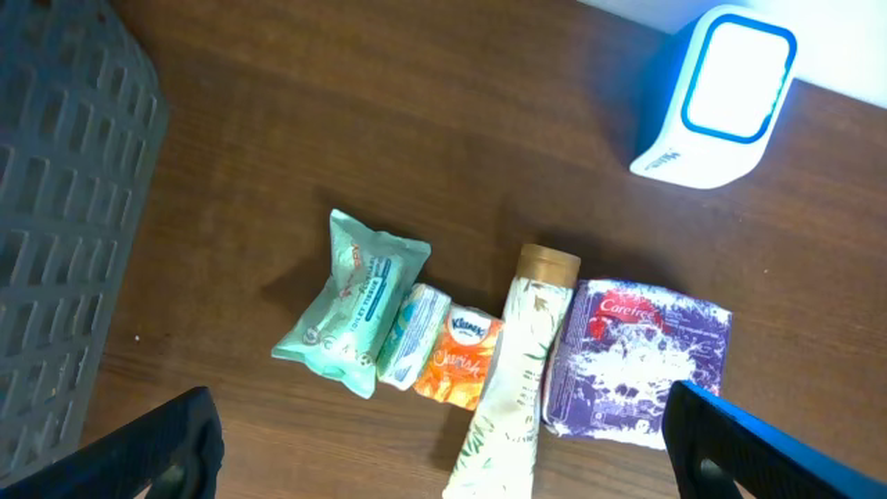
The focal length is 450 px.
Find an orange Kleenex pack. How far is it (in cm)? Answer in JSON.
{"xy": [453, 373], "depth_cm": 34.6}
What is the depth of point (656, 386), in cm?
33.3
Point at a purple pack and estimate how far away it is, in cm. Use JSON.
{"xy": [642, 340], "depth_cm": 33.5}
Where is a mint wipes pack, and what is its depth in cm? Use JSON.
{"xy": [334, 340], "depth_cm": 32.0}
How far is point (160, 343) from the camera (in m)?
0.34
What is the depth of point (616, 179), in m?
0.41
